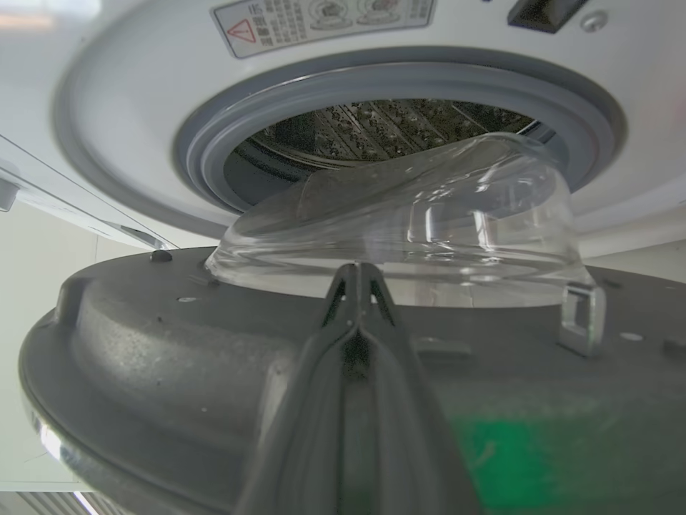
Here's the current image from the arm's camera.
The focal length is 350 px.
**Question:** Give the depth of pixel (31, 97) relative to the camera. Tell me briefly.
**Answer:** Around 0.150 m.

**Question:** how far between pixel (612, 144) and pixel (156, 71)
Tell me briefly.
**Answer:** Best guess: 0.261 m.

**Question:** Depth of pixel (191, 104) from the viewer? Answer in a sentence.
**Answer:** That's 0.180 m.

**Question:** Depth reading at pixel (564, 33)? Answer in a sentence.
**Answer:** That's 0.133 m.

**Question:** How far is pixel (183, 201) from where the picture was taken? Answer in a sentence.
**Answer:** I'd estimate 0.324 m.

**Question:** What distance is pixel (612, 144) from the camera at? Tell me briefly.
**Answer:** 0.217 m from the camera.

